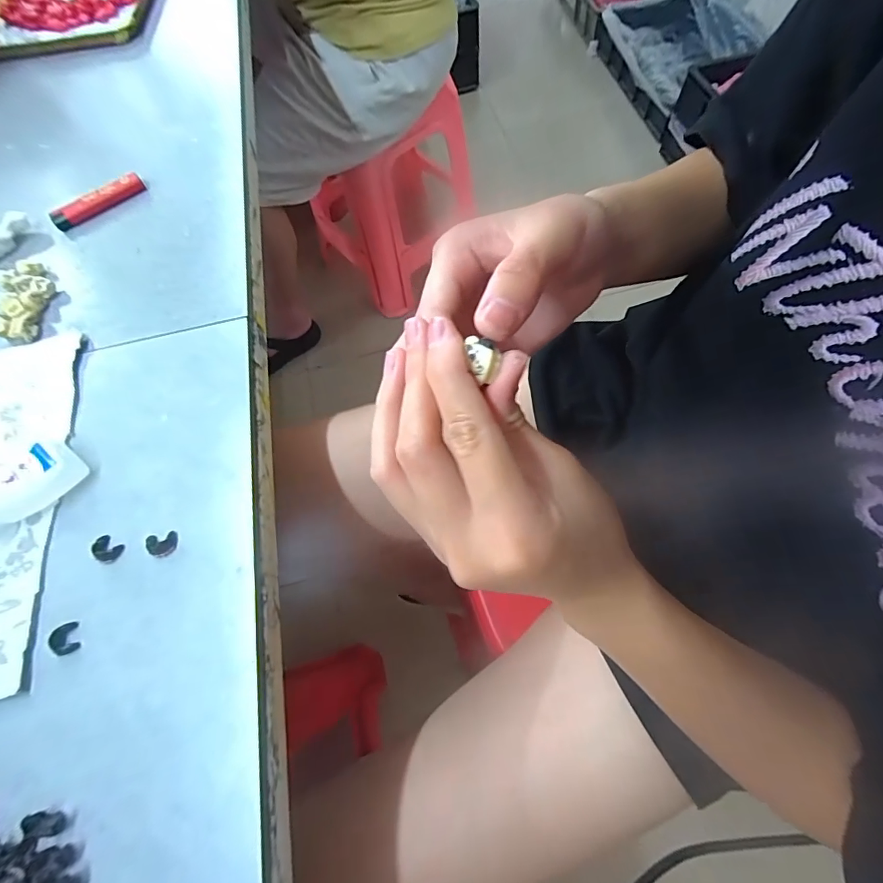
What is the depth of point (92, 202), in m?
0.373
